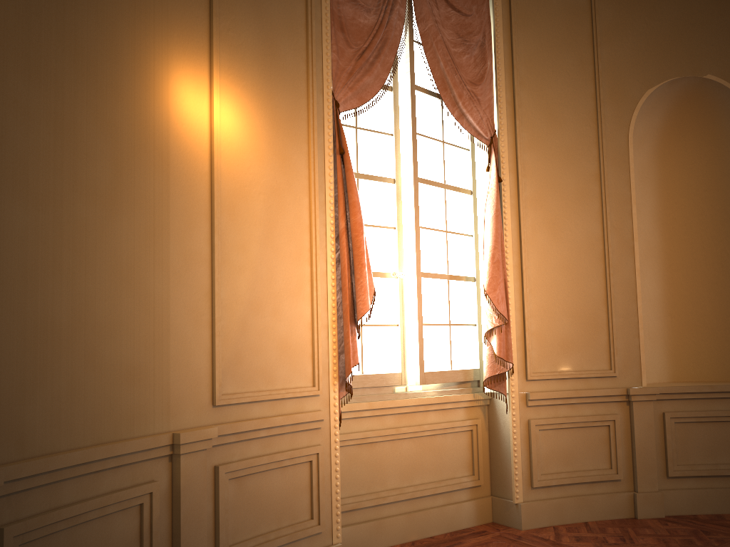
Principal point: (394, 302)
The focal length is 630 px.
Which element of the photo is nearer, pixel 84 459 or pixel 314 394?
pixel 84 459

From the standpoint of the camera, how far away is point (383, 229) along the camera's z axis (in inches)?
160

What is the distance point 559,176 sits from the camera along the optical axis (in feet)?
14.7

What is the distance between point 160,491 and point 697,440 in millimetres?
3622

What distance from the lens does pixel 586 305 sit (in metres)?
4.44

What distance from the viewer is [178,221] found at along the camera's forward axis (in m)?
2.71

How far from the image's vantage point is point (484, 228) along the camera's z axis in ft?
13.9

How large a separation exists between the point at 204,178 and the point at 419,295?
1.62 metres

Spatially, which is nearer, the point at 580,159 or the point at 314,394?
the point at 314,394

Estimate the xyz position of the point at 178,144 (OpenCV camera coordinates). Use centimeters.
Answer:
(-93, -68, 273)

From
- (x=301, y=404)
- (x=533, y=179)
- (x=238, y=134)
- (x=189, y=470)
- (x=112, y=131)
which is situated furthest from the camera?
(x=533, y=179)

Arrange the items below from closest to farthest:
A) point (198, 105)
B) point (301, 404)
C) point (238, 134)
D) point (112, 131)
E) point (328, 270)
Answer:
point (112, 131) < point (198, 105) < point (238, 134) < point (301, 404) < point (328, 270)

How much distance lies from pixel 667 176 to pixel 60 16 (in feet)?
14.4

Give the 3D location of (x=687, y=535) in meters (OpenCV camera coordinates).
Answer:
(1.82, 1.44, 3.92)

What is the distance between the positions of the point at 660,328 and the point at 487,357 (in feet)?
5.34

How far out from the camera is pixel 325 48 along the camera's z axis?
3.59 metres

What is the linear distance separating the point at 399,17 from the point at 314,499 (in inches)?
116

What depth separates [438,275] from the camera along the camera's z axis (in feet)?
13.7

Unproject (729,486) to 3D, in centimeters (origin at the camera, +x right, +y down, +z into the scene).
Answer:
(234, 129, 441)

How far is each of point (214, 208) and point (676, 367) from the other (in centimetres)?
377

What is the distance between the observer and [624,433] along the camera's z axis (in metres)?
4.41

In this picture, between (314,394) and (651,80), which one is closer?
(314,394)

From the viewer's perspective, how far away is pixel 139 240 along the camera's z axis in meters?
2.51
